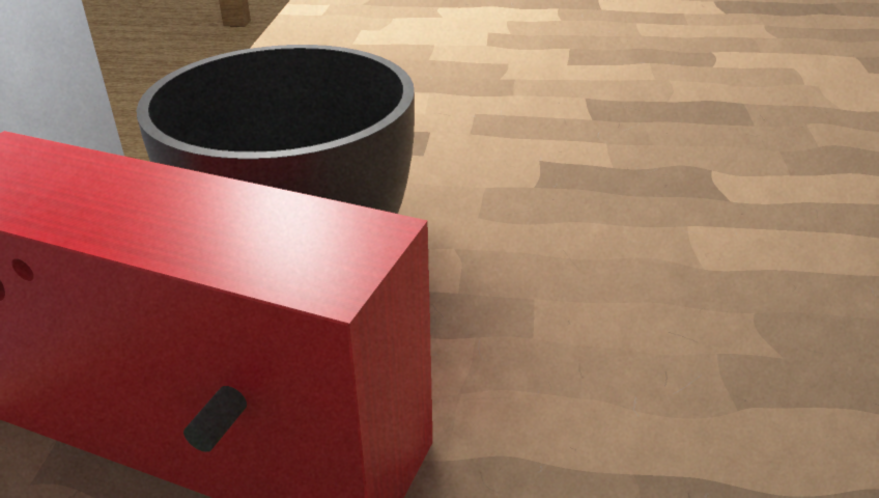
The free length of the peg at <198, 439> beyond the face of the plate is 0.6 inches.
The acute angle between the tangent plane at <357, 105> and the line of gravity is 6°.
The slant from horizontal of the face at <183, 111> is 87°.
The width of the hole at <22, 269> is 0.3 inches.
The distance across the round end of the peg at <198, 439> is 0.3 inches.
